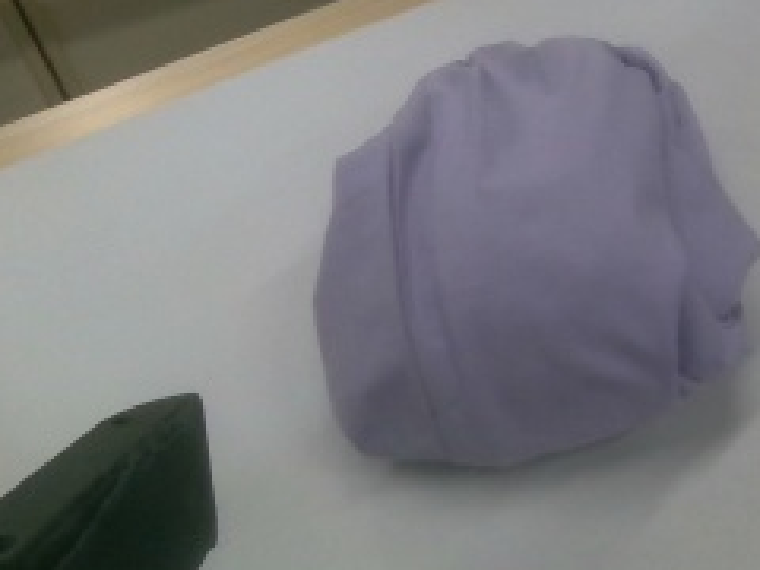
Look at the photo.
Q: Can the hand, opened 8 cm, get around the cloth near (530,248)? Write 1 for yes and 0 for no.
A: 0
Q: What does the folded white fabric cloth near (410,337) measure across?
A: folded white fabric cloth not visible
